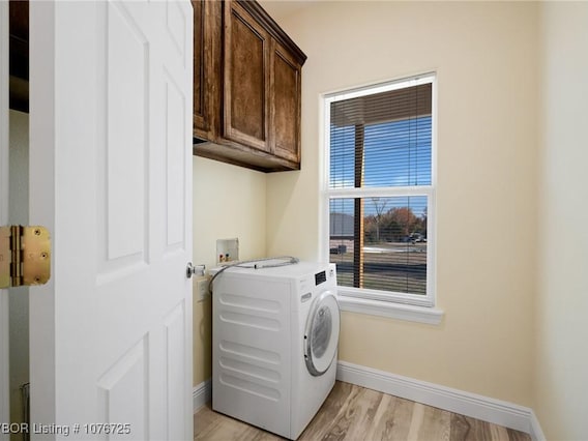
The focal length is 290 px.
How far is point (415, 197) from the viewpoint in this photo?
2051 mm

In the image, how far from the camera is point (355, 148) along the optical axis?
2255 mm

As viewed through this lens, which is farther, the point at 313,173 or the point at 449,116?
the point at 313,173

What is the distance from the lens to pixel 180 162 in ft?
3.53

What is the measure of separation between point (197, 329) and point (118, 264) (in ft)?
4.45

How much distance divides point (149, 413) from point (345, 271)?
169 cm

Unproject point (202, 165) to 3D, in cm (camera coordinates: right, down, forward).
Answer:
(-59, -36, 189)

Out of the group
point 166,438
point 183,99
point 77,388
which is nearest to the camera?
point 77,388

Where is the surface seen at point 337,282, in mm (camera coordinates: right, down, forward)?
(353, 491, 2311)

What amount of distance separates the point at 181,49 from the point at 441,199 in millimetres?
1675

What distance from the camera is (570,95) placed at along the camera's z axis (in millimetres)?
1210

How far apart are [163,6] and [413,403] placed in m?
2.43

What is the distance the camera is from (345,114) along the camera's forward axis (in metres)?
2.28

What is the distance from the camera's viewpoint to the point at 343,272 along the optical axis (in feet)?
7.55

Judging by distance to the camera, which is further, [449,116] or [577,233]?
[449,116]

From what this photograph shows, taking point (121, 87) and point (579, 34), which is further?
point (579, 34)

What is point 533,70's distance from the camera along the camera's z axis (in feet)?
5.33

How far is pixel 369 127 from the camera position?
219 centimetres

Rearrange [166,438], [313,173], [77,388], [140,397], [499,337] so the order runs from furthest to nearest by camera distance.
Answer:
[313,173] > [499,337] > [166,438] > [140,397] > [77,388]

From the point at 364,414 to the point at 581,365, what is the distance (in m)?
1.16

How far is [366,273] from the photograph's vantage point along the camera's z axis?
2216 mm

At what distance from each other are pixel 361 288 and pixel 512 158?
1.29 metres

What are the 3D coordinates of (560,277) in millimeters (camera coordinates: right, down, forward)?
(1200, 259, 1282)
